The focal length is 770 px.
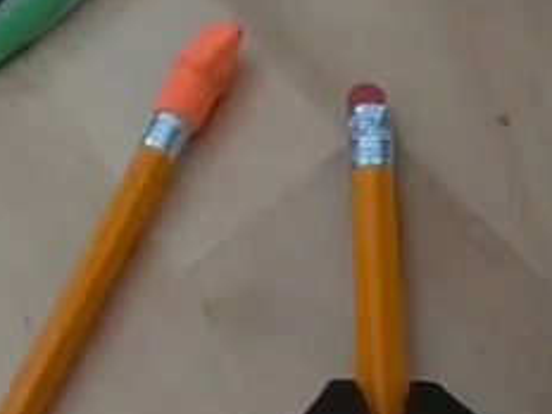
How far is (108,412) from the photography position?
0.12m

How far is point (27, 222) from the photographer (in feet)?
0.50

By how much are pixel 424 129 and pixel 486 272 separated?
0.095 ft

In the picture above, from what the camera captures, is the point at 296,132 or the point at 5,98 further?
the point at 5,98

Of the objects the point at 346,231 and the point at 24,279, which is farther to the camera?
the point at 24,279

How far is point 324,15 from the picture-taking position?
15.2 cm

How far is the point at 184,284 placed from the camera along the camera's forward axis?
0.433ft

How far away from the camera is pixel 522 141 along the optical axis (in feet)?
0.40

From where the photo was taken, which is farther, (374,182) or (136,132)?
(136,132)

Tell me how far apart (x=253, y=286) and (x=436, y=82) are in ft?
0.15

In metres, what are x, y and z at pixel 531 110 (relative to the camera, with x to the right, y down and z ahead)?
(0.041, -0.015, 0.124)

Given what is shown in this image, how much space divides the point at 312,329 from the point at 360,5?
0.214 feet

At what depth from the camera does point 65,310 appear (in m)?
0.13

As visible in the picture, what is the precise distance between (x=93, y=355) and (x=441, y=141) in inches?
2.70

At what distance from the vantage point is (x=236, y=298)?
0.415 feet

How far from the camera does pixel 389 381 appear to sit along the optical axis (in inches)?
4.15

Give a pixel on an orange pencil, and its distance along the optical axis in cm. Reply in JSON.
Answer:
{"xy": [374, 265], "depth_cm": 11.5}

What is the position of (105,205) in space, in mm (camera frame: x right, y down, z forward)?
(-32, 0, 148)
